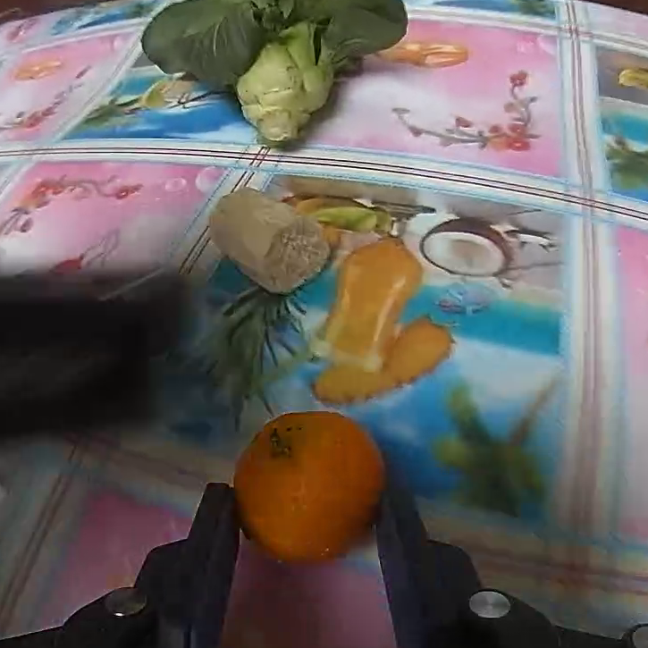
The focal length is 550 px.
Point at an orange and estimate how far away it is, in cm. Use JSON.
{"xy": [308, 483], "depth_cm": 10.8}
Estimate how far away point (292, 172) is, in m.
0.22
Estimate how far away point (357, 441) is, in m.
0.12
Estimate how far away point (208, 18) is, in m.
0.23
